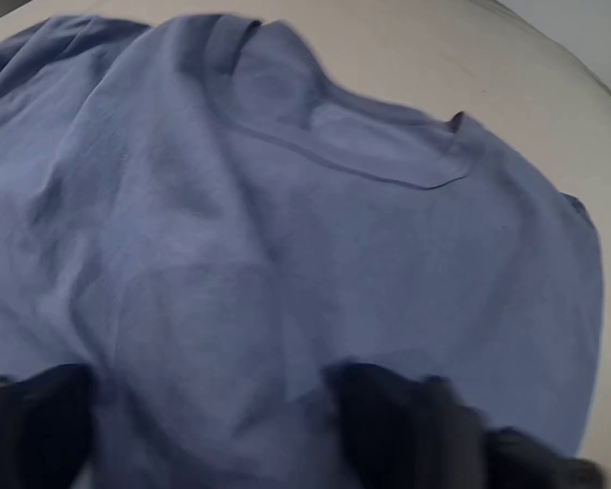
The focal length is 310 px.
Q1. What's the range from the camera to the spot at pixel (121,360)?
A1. 11.3 centimeters or so.

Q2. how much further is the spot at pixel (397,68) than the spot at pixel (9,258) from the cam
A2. My estimate is 13.5 centimeters.

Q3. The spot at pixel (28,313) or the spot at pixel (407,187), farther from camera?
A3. The spot at pixel (407,187), it's more distant.

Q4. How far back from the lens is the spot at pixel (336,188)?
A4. Roughly 18.2 centimeters.

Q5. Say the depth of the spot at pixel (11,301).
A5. The spot at pixel (11,301) sits about 11.2 centimeters away.

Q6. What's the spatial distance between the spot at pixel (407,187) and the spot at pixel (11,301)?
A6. I'd say 24.6 centimeters.

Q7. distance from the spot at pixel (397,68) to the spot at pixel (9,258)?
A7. About 33.6 centimeters apart.

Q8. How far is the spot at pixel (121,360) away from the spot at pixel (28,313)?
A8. 6.4 centimeters or so.

